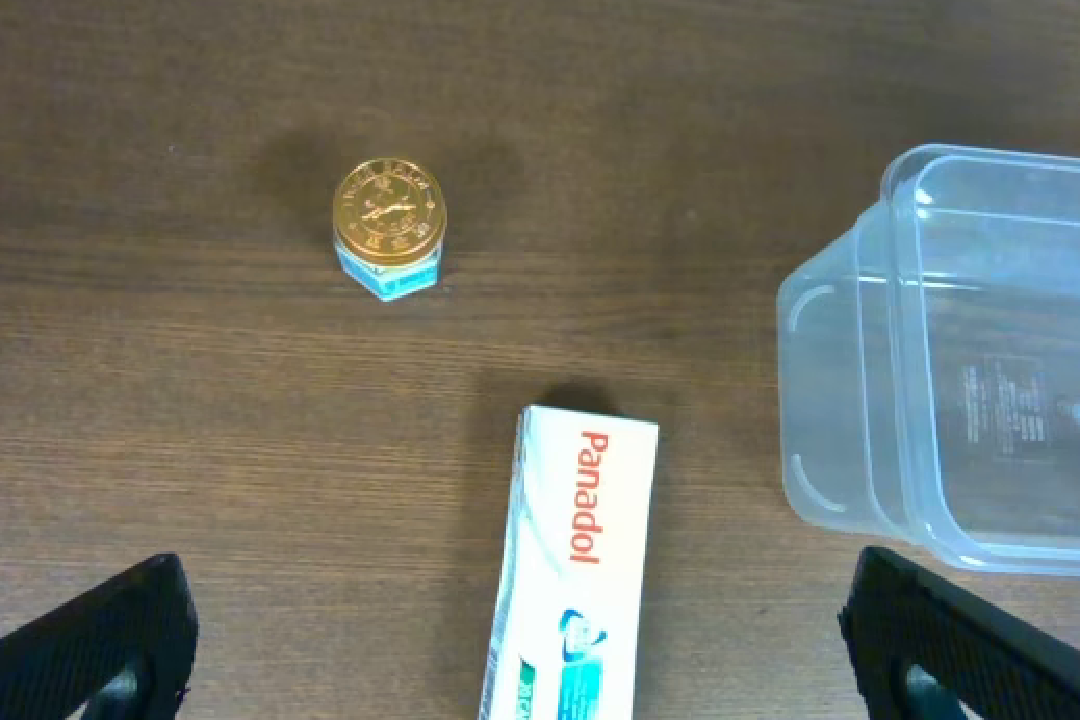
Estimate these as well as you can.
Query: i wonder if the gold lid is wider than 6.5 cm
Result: No
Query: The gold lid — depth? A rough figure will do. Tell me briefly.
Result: The camera is 24 cm from the gold lid.
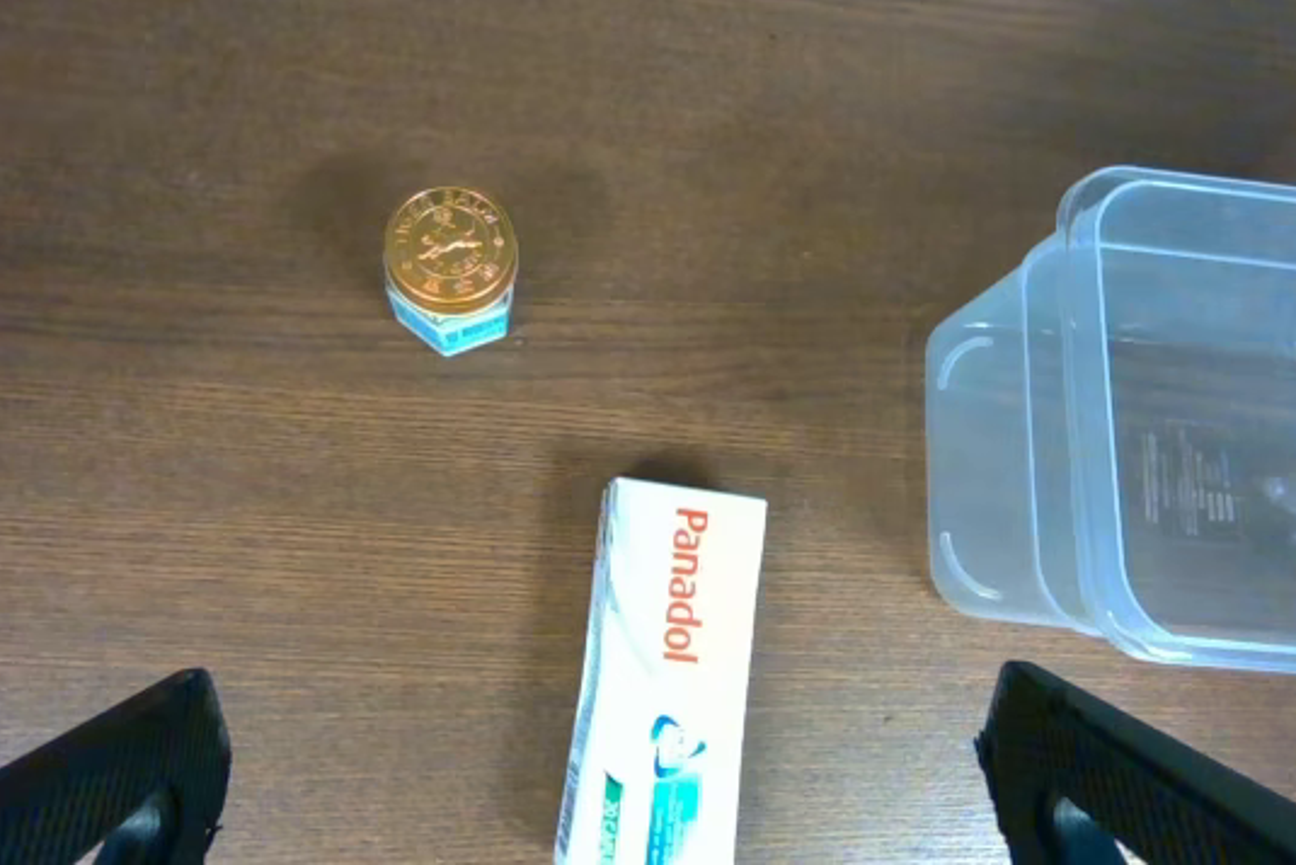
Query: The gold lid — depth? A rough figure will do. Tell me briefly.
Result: The camera is 24 cm from the gold lid.
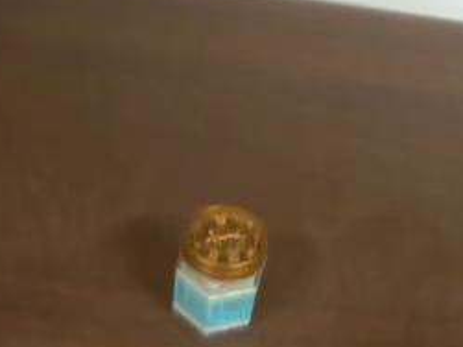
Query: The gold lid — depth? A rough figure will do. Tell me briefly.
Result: The camera is 27 cm from the gold lid.
